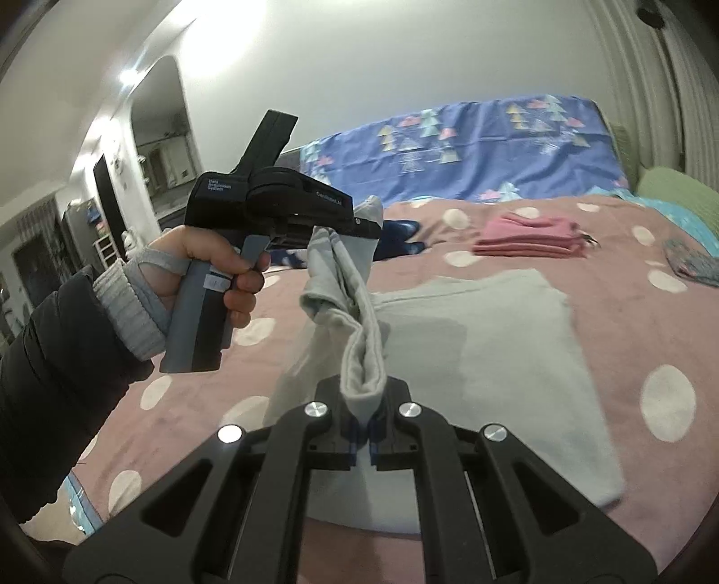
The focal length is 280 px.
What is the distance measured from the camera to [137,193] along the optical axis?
219.4 centimetres

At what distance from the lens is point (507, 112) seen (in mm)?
858

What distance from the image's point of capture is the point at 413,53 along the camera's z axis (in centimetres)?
95.9

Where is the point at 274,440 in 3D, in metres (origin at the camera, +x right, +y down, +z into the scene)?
(-0.023, 0.043, 0.064)

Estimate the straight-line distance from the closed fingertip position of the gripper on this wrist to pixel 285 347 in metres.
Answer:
0.231

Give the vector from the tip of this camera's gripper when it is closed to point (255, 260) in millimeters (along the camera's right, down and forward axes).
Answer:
(-72, -53, 50)

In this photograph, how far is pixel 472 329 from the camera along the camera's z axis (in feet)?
0.854

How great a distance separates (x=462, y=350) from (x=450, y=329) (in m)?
0.033

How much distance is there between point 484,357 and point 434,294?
0.414 feet

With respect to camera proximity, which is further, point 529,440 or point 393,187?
point 393,187

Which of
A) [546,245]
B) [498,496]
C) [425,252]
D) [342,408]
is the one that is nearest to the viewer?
[498,496]

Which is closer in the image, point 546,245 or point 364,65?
point 546,245

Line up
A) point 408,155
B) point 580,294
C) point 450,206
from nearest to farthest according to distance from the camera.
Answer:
point 580,294
point 450,206
point 408,155

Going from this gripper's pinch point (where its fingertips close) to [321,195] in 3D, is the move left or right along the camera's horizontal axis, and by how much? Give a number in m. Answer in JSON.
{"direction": "left", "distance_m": 0.026}

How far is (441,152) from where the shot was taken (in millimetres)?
990

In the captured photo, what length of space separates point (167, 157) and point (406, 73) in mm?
3572

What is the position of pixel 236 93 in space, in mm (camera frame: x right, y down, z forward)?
(-807, -1249, 1338)

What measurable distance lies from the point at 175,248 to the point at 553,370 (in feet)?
0.995

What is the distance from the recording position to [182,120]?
2727 millimetres

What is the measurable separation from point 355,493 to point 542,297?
267mm

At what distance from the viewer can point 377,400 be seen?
0.275ft

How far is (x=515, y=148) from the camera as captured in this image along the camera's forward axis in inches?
34.12

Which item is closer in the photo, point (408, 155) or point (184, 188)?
point (408, 155)

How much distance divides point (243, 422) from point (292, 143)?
148.6 centimetres

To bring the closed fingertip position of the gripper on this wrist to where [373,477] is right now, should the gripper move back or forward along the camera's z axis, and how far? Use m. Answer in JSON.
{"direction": "forward", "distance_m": 0.035}

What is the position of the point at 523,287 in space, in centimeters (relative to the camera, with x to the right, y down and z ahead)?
(19.2, 0.3, 28.3)

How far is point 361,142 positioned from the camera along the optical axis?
113.3 centimetres
